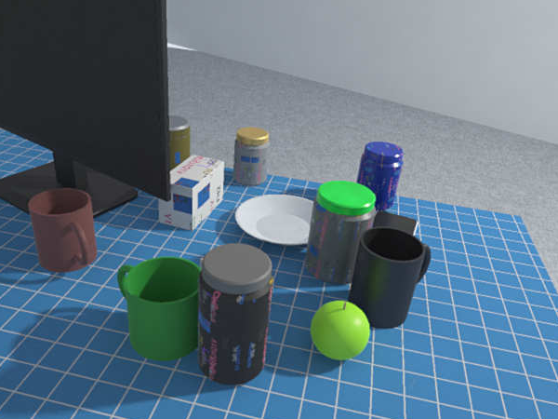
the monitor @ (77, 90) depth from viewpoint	724 mm
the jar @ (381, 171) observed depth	861 mm
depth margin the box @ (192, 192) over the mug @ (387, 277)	167 mm
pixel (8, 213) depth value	784 mm
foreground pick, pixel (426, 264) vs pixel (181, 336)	pixel (181, 336)
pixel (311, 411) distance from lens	506 mm
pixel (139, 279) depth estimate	568 mm
